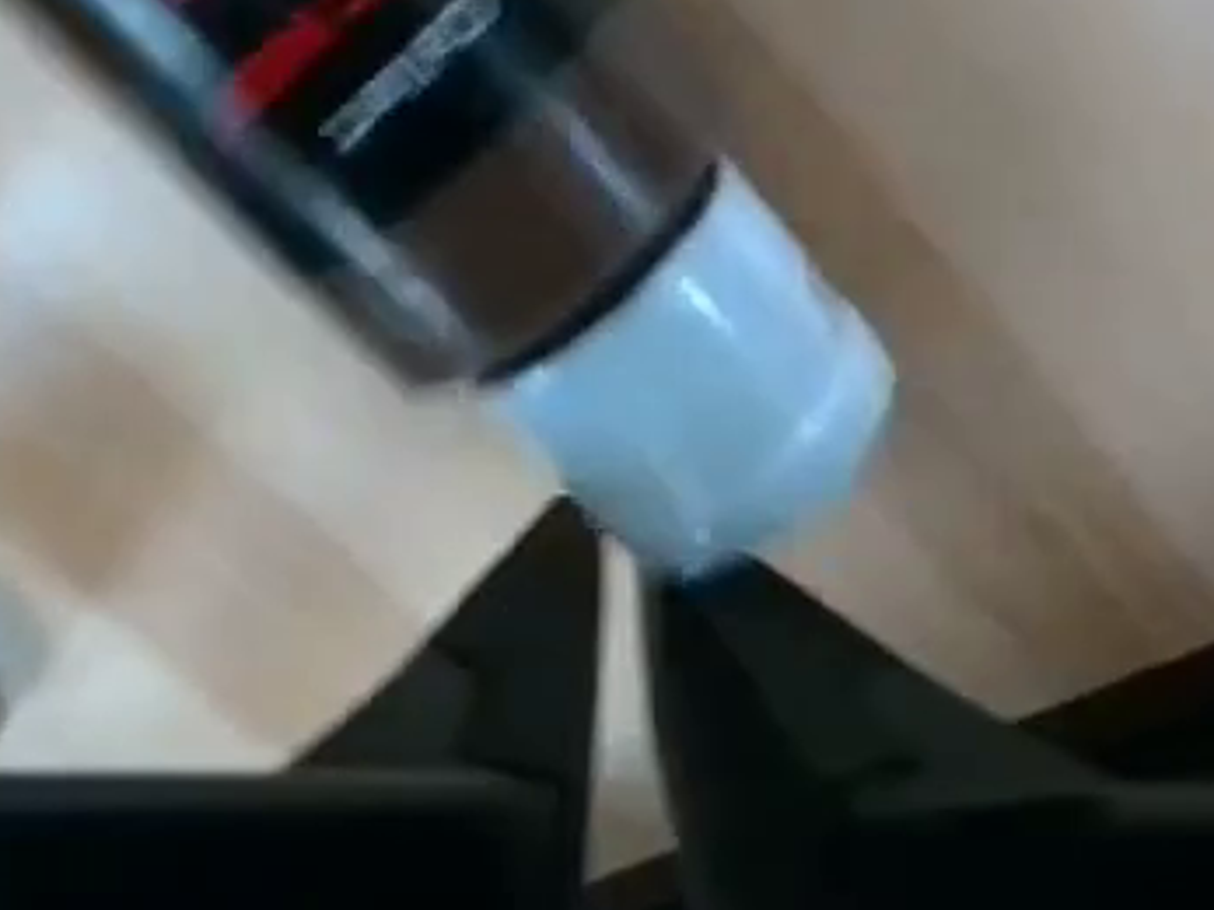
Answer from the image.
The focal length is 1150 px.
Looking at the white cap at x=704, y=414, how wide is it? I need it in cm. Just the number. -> 2.5
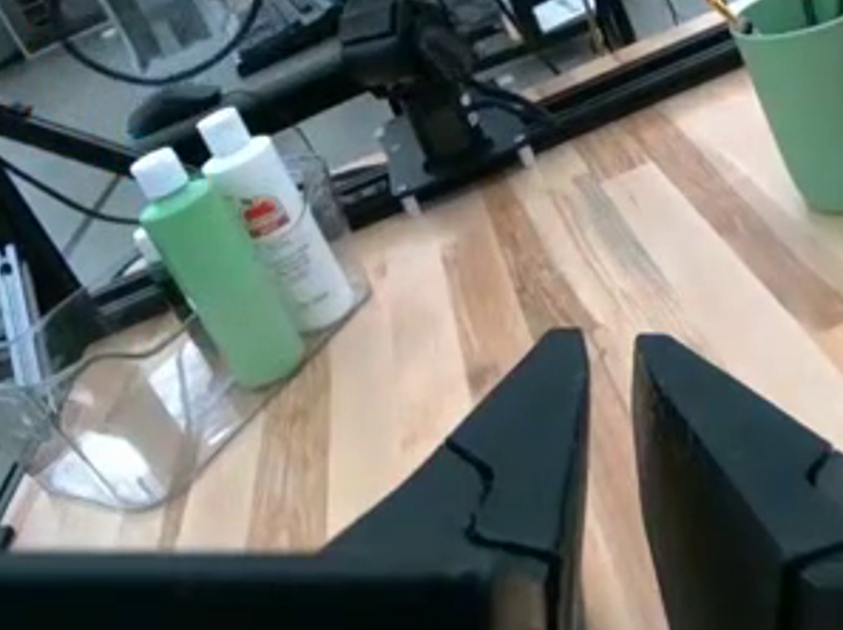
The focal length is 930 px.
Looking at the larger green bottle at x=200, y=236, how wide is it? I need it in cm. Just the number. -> 5.2
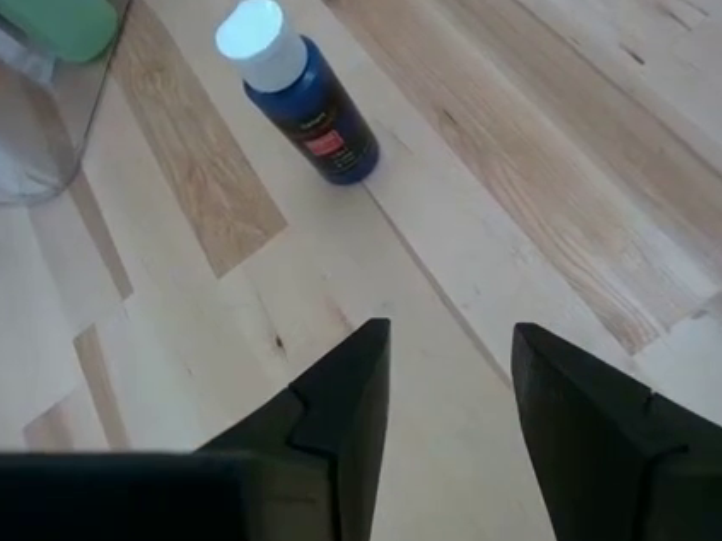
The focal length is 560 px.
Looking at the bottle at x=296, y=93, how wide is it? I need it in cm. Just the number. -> 3.1
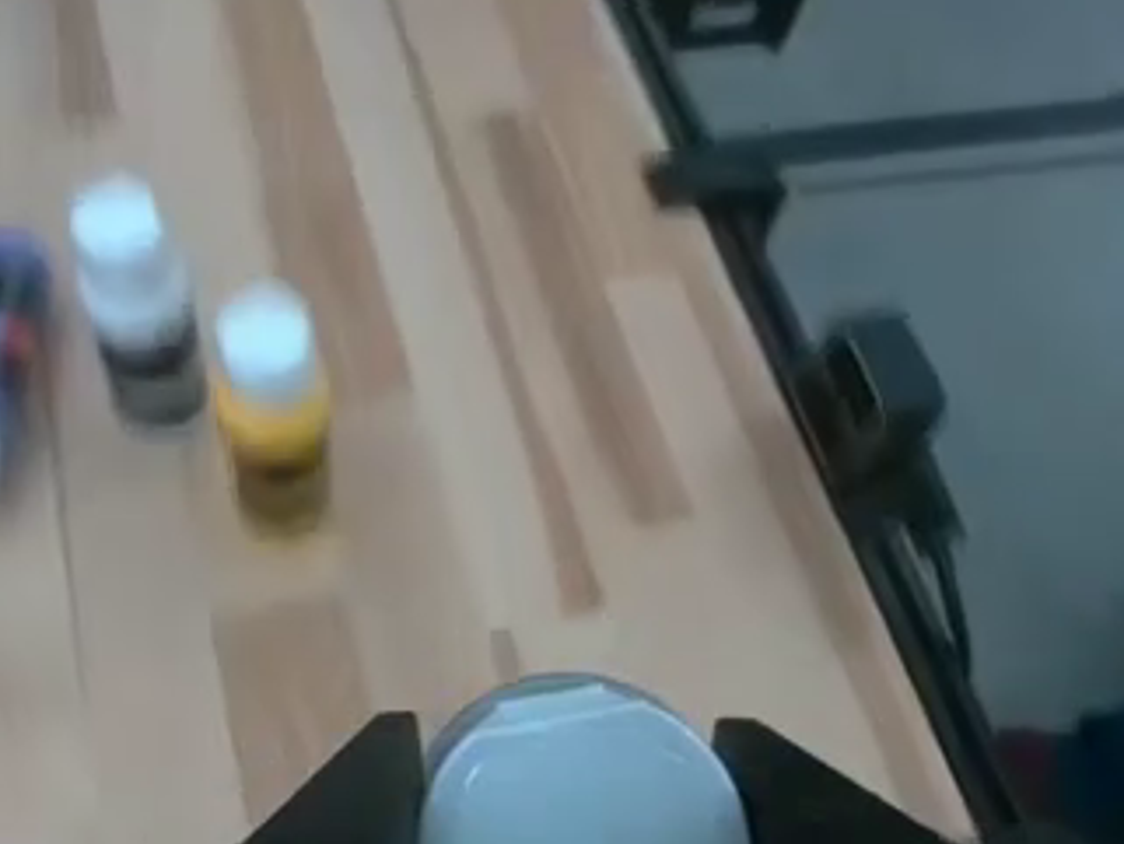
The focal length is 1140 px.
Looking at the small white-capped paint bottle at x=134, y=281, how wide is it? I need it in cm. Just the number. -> 3.1
